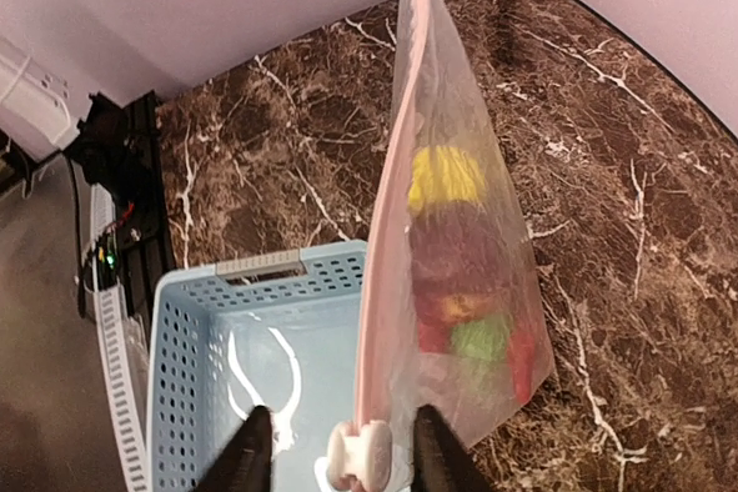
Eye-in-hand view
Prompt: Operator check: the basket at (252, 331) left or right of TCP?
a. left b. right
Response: a.

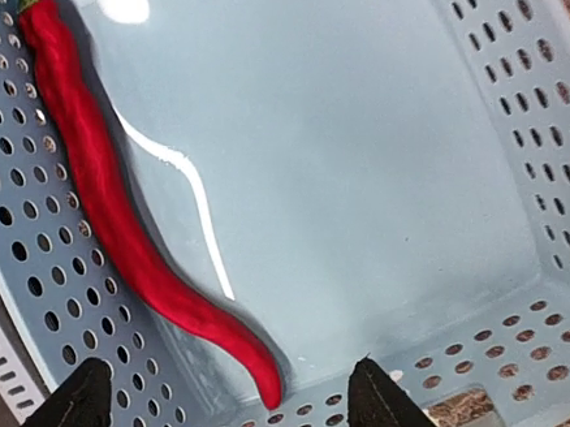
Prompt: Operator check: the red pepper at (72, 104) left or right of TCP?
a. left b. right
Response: a.

